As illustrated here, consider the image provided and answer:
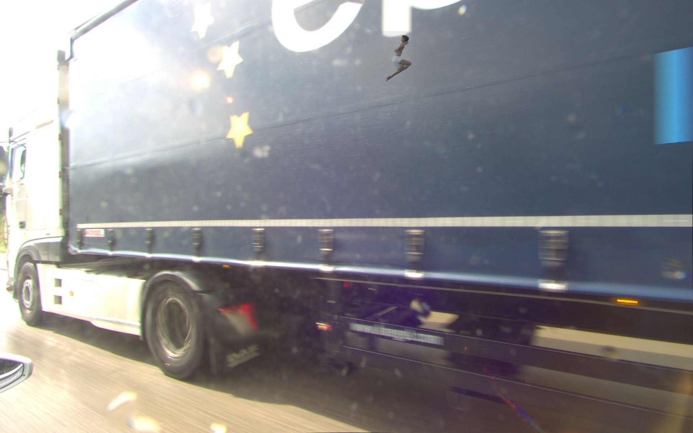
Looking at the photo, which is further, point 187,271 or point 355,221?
point 187,271

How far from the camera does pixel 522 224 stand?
5.79ft

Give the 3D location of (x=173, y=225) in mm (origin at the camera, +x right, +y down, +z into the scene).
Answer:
(-1696, 23, 3463)

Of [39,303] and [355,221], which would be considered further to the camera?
[39,303]

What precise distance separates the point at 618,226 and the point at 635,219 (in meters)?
0.07

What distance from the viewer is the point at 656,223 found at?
4.96 ft

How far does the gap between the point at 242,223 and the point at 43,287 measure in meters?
4.21

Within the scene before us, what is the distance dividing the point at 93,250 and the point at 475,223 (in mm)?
4455

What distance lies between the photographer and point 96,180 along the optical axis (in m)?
4.24

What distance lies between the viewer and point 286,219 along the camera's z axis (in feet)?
8.51

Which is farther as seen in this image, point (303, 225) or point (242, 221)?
point (242, 221)

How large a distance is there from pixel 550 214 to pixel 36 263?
704cm

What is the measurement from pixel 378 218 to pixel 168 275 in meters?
2.77

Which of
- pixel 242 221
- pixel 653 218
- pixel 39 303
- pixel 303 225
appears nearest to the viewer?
pixel 653 218

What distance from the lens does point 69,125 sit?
4.91 meters

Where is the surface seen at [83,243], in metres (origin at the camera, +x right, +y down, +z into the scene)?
(-3.63, 0.27, 4.89)

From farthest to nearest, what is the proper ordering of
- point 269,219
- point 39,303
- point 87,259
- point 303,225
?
point 39,303 → point 87,259 → point 269,219 → point 303,225

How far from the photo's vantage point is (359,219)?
7.48 feet

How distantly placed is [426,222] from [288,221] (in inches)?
40.5

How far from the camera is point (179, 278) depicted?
12.4 ft

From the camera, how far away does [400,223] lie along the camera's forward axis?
2079 millimetres

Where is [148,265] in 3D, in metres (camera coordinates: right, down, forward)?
(-2.75, 0.56, 4.91)

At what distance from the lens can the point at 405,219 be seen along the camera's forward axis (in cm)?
206
